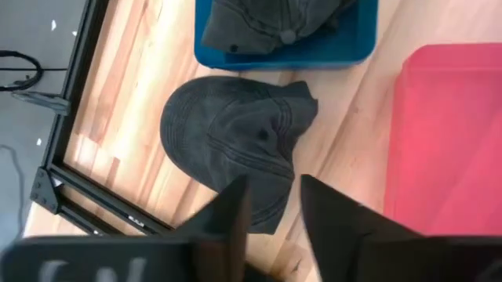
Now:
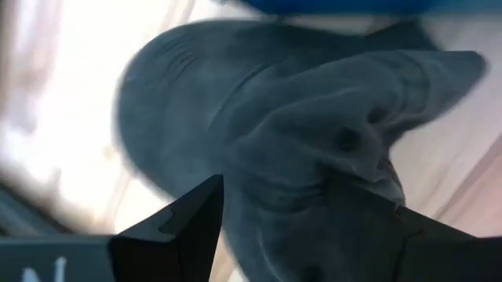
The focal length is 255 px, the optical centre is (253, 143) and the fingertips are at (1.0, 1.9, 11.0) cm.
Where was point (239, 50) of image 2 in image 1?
[222, 91]
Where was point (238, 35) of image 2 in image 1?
[221, 84]
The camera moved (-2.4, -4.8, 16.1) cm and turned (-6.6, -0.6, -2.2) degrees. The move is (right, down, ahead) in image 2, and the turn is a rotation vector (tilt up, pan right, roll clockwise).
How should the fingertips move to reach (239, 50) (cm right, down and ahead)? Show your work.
Match in image 1: (222, 91)
Lens distortion: small, but the shift is too small to rely on once the turn is undone
Estimated depth ≈ 14.9 cm
Right of the camera = (x − centre x) × depth / focal length = (239 − 253) × 14.9 / 255 = -0.8 cm
Down from the camera = (y − centre y) × depth / focal length = (50 − 143) × 14.9 / 255 = -5.4 cm
From the fingertips = (right, down, depth) − fingertips = (-0.8, -5.4, 14.9) − (1.0, 1.9, 11.0) = (-1.8, -7.3, 3.9) cm
Between the fingers? no
